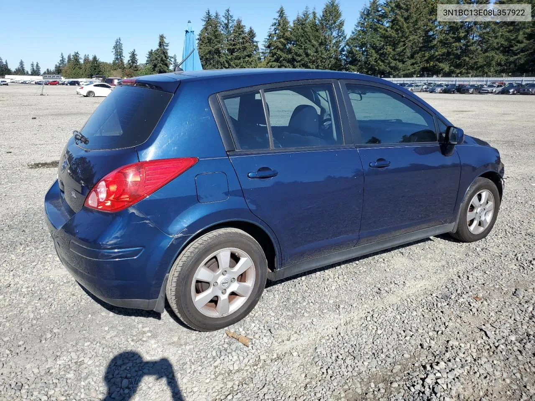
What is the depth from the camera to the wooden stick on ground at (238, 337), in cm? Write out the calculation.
Edge pixels: (226, 330), (250, 343)
Actual span across the view: about 18.8 cm
Span in the image = sqrt((250 - 226)^2 + (343 - 330)^2) = 27 px
Focal length: about 450 px
Depth = focal length * actual span / span in the image = 450 * 18.8 / 27 = 313.3 cm
